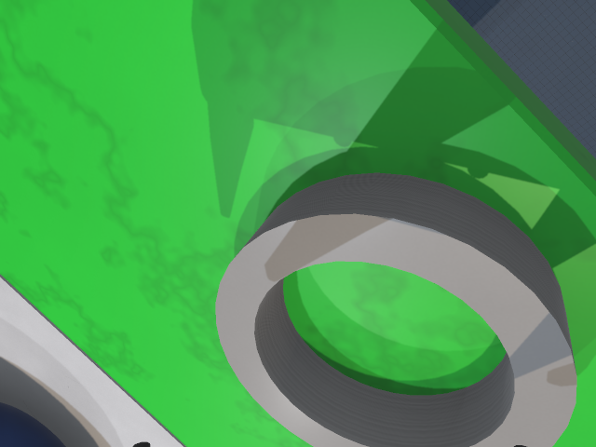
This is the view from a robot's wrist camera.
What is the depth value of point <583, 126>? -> 79.6 centimeters
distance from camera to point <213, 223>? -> 16.1 centimeters
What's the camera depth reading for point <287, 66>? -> 12.2 centimeters
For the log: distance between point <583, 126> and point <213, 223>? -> 84.2 centimeters
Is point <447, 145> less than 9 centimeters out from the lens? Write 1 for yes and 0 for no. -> 0
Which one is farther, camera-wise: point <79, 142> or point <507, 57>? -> point <507, 57>
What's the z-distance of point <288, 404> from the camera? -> 15.8 centimeters
